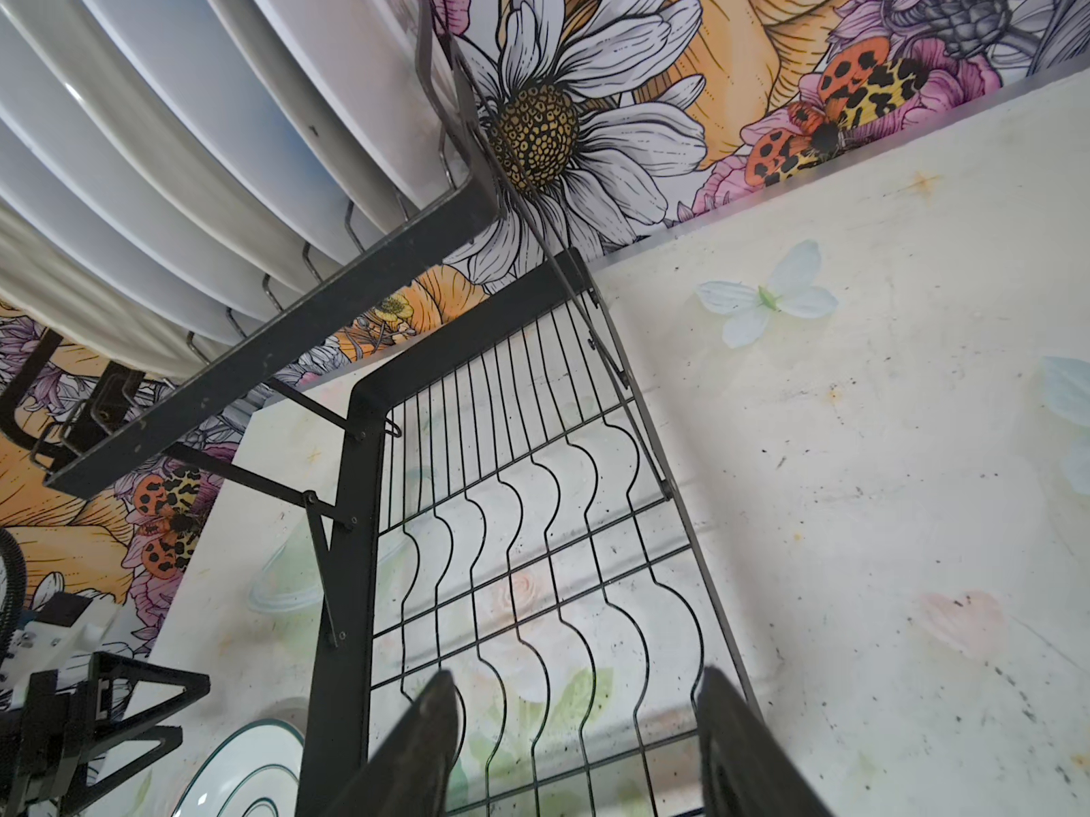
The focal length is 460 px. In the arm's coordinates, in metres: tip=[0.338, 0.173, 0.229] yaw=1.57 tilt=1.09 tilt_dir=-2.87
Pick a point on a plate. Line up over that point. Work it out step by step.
Plate: pixel (27, 97)
Spot straight below the gripper: (747, 723)
Error right in the picture ≈ -0.121 m
Error up in the picture ≈ 0.143 m
Picture right, in the arm's axes = (cos(yaw), sin(yaw)) = (cos(1.57), sin(1.57)) = (0.001, 1.000)
Picture up, in the arm's axes = (-sin(yaw), cos(yaw)) = (-1.000, 0.001)
Move = error right × picture right + error up × picture up = -0.121 × (0.001, 1.000) + 0.143 × (-1.000, 0.001) = (-0.143, -0.121) m
New position = tip + move = (0.338, 0.173) + (-0.143, -0.121) = (0.195, 0.052) m
Distance to move = √((-0.143)² + (-0.121)²) = 0.187 m
Lined up before the move (within 0.02 m)? 0.187 ≥ 0.02, so no
